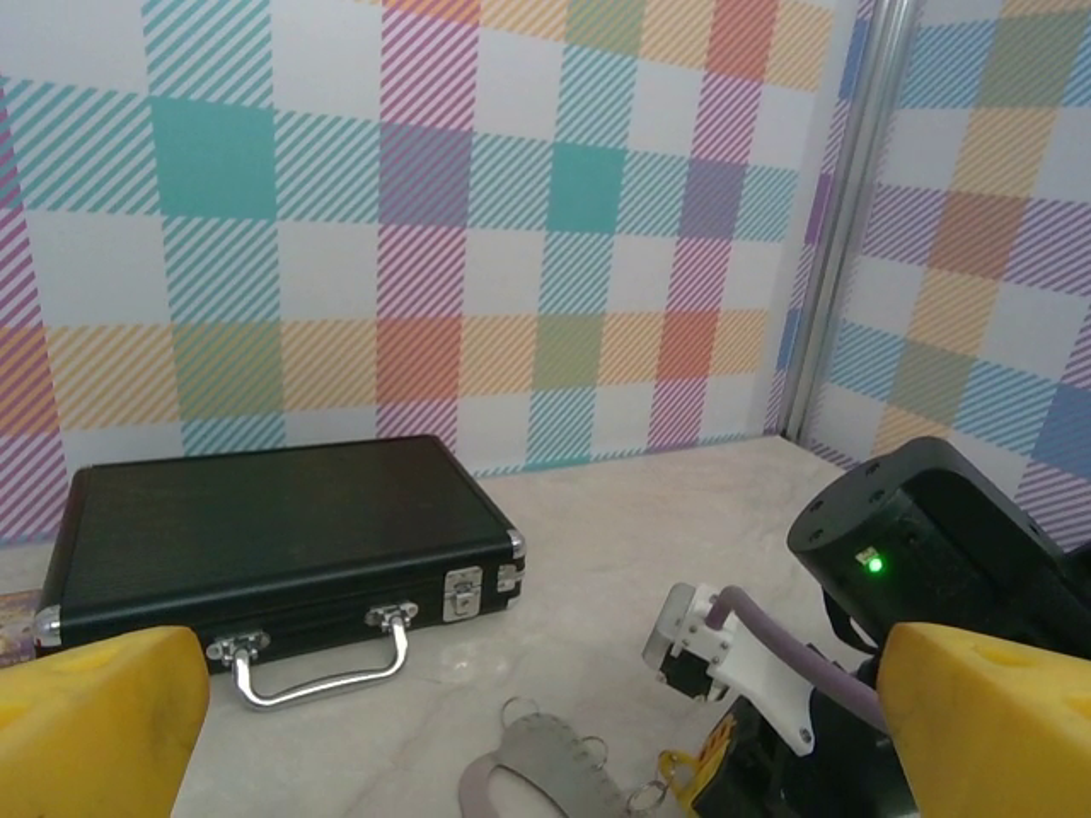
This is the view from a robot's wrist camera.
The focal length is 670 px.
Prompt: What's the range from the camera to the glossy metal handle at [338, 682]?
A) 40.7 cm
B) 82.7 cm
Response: A

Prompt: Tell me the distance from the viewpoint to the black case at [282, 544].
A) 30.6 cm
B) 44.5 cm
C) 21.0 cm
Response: B

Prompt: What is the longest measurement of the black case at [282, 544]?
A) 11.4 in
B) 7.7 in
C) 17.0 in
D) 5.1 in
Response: A

